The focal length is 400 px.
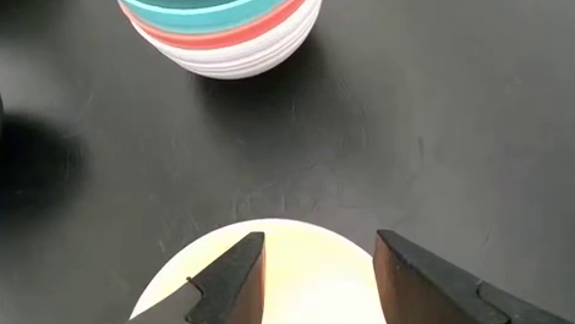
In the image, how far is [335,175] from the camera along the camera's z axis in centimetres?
29.3

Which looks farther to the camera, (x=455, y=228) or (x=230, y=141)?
(x=230, y=141)

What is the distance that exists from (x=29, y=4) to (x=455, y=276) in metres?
0.51

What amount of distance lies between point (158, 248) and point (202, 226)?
0.04m

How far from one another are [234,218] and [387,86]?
158mm

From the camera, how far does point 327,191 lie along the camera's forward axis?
28.9 cm

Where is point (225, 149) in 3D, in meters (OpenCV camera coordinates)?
(-0.049, -0.009, 0.316)

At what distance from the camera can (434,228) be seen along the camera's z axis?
0.27 m

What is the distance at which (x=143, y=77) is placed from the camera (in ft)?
1.18

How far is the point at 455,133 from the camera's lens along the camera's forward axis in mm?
291

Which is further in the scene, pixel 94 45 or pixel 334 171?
pixel 94 45

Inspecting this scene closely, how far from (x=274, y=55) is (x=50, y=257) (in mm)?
232

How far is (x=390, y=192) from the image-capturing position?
0.921 feet

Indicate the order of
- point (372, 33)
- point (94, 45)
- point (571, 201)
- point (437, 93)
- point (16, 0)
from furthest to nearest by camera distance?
point (16, 0) > point (94, 45) > point (372, 33) > point (437, 93) > point (571, 201)

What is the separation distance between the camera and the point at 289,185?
0.969 feet

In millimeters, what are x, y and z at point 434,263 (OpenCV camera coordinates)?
(31, 21, 82)

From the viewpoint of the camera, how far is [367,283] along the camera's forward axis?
159 mm

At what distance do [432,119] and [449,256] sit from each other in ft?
0.34

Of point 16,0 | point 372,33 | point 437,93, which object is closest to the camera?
point 437,93

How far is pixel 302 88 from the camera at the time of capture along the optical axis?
32.8 cm

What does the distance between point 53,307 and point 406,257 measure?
0.30m

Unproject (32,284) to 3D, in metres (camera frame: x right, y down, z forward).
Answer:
(-0.197, 0.094, 0.295)

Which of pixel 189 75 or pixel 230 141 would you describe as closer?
pixel 230 141
